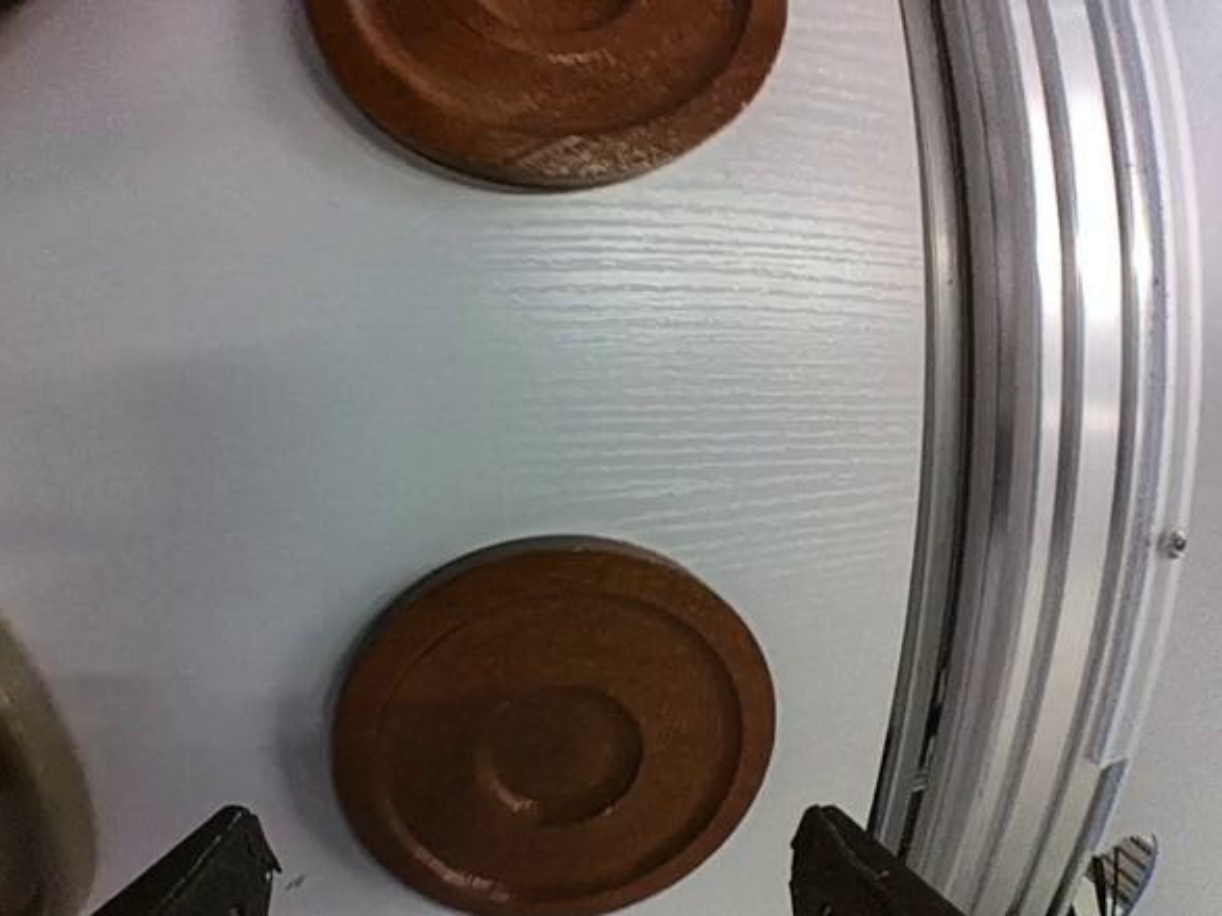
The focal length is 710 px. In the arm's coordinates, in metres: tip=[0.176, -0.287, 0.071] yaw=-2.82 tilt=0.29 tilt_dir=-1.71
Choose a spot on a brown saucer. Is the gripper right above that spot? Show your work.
Brown saucer: at (552, 727)
Where the gripper would land: (498, 675)
Gap right in the image ~ 0.013 m
Gap up in the image ~ -0.016 m
Image right, in the arm's axes = (cos(yaw), sin(yaw)) = (cos(-2.82), sin(-2.82)) = (-0.949, -0.316)
Image up, in the arm's axes = (-sin(yaw), cos(yaw)) = (0.316, -0.949)
Move = gap right * image right + gap up * image up = 0.013 * (-0.949, -0.316) + (-0.016) * (0.316, -0.949) = (-0.017, 0.011) m
Target = tip + move = (0.176, -0.287) + (-0.017, 0.011) = (0.159, -0.276) m
Distance to move = sqrt((-0.017)**2 + 0.011**2) = 0.02025 m
Lined up (within 0.02 m)? 0.02025 >= 0.02, so no
